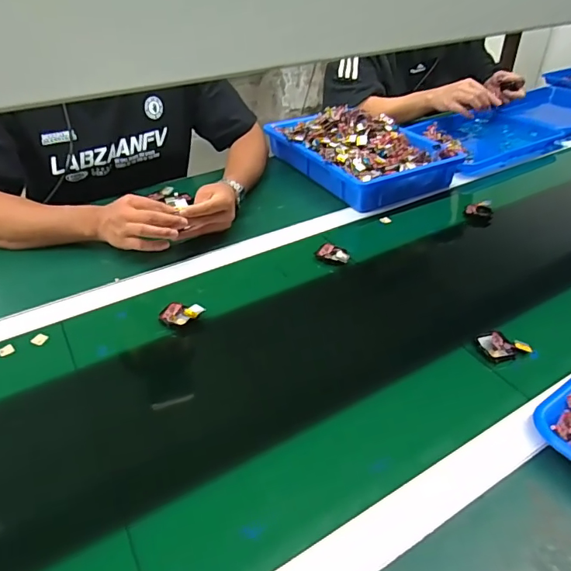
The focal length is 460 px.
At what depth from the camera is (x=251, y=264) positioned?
68.6cm

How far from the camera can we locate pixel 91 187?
838 millimetres

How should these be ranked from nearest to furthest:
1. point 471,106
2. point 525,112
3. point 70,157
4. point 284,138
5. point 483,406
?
point 483,406 < point 70,157 < point 284,138 < point 471,106 < point 525,112

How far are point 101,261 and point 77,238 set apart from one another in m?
0.048

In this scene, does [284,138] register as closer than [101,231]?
No

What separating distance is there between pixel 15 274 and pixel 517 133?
1093mm

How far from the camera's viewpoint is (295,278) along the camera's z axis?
0.661 m

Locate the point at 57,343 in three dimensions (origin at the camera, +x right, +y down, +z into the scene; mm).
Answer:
(-282, 72, 563)

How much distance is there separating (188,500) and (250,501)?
5.5 cm

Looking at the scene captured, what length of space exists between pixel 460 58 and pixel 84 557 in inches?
56.38

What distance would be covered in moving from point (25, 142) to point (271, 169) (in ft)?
1.505

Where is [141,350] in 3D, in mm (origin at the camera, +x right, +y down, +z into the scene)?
(-321, 144, 1016)

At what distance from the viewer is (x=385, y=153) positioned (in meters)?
0.889

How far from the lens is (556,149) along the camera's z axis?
101.3cm

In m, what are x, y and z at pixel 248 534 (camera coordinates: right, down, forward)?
(-0.031, 0.208, 0.380)

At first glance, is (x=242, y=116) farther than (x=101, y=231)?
Yes

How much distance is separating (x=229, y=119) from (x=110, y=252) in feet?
1.209

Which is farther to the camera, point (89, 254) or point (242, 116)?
point (242, 116)

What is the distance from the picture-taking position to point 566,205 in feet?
5.886

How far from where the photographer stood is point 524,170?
3.397 feet

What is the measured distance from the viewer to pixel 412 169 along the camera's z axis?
0.815m

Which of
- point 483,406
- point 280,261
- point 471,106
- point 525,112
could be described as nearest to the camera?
point 483,406

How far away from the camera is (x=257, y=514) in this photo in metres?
0.391
